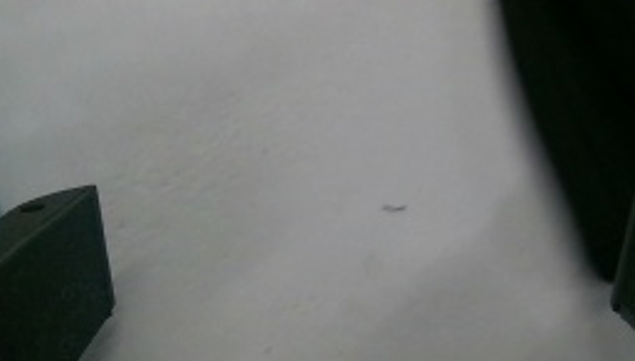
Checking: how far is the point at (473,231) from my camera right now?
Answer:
Roughly 116 millimetres
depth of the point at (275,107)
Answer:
Roughly 129 millimetres
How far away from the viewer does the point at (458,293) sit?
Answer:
Roughly 109 millimetres
